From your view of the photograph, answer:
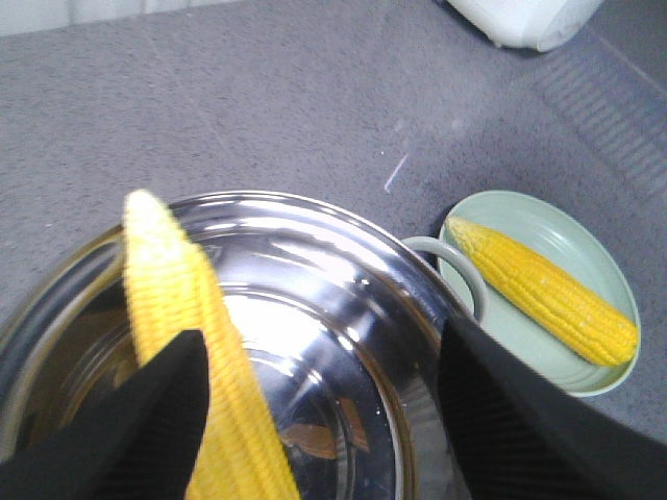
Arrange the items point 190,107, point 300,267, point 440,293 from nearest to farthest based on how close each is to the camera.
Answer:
point 440,293 → point 300,267 → point 190,107

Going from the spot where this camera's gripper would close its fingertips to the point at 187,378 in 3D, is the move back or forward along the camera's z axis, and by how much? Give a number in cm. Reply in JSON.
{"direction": "back", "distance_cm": 2.0}

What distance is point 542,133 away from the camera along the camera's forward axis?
0.632 meters

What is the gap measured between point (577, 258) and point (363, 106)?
267mm

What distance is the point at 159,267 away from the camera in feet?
0.733

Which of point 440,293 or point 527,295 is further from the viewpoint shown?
point 527,295

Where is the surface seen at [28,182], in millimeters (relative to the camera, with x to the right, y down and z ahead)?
(-220, -34, 390)

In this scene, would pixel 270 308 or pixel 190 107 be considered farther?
pixel 190 107

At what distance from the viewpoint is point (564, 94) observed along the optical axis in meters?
0.697

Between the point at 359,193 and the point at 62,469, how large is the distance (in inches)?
16.91

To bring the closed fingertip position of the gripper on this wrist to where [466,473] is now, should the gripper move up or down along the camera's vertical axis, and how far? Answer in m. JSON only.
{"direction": "down", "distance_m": 0.019}

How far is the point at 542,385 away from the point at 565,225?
1.555 ft

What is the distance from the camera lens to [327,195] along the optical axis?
0.473 m

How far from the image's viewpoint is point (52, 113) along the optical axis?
43.1cm

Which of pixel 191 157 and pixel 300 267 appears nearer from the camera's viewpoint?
pixel 300 267

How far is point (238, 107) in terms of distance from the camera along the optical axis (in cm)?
50.2

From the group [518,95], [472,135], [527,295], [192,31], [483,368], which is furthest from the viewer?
[518,95]

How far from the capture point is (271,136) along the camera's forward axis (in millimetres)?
494

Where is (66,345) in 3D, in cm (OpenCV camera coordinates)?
(-11.0, 5.0, 22.4)

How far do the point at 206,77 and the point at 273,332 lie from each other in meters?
0.301

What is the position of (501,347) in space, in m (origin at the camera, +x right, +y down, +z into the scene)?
(0.036, 0.024, 0.102)

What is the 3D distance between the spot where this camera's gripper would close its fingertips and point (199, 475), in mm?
138

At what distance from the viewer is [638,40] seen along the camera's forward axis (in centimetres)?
86.4

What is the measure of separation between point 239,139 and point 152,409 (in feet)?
1.365

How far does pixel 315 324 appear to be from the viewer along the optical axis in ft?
1.028

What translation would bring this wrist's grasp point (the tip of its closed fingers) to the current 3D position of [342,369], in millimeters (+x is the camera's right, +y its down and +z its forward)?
(12, 56, 194)

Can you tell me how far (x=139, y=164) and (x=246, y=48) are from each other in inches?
7.86
